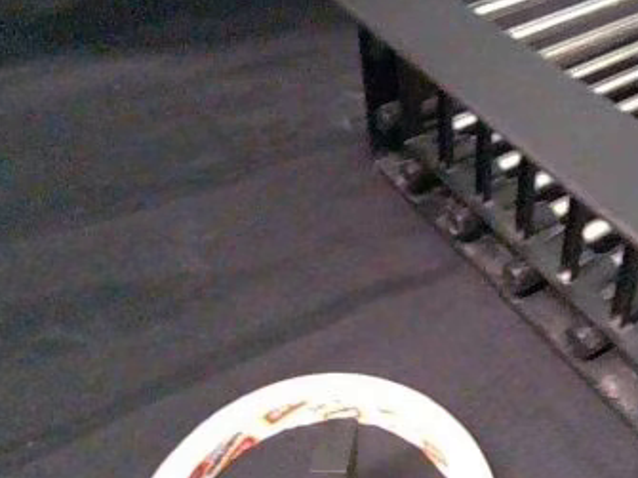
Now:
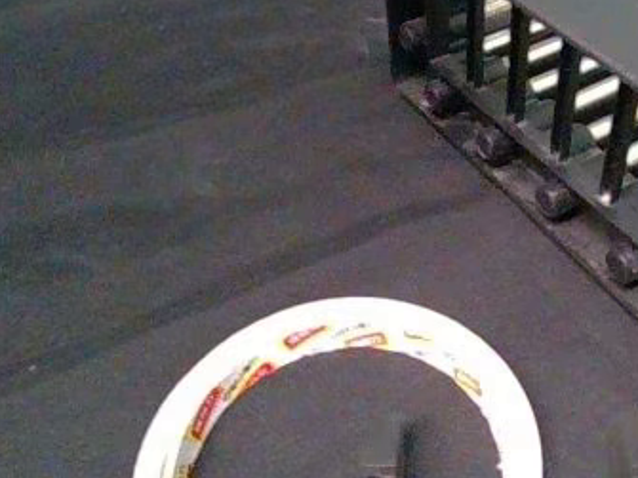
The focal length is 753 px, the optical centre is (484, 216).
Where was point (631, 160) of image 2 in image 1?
[588, 238]
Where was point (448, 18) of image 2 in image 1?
[420, 101]
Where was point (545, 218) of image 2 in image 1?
[511, 292]
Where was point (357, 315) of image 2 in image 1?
[334, 390]
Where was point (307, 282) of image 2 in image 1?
[288, 357]
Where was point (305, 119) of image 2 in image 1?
[288, 195]
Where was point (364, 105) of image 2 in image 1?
[344, 181]
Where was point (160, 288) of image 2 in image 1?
[150, 364]
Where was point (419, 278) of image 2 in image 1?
[393, 352]
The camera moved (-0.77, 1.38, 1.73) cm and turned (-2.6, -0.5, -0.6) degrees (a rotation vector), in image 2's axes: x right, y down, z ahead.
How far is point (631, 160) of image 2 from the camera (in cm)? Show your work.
Same point in image 1: (588, 238)
Lens distortion: small
With the camera's turn undone = (588, 238) rotated by (2.6, 0.5, 0.6) degrees = (595, 205)
Disparity in y = 205 - 160 = 45 px
Pixels from centre = 205 - 216 = -11 px
Depth = (focal length * move down - pixels from centre * move ahead) / disparity = (753 * 1.38 - (-11) * 1.73) / 45 = (1039.14 - (-19.03)) / 45 = 1058.17 / 45 = 23.5 cm
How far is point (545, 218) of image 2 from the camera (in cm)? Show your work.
Same point in image 1: (511, 292)
Lens distortion: small
With the camera's turn undone = (511, 292) rotated by (2.6, 0.5, 0.6) degrees = (517, 258)
Disparity in y = 258 - 218 = 40 px
Pixels from centre = 258 - 216 = 42 px
Depth = (focal length * move down - pixels from centre * move ahead) / disparity = (753 * 1.38 - 42 * 1.73) / 40 = (1039.14 - 72.66) / 40 = 966.48 / 40 = 24.2 cm
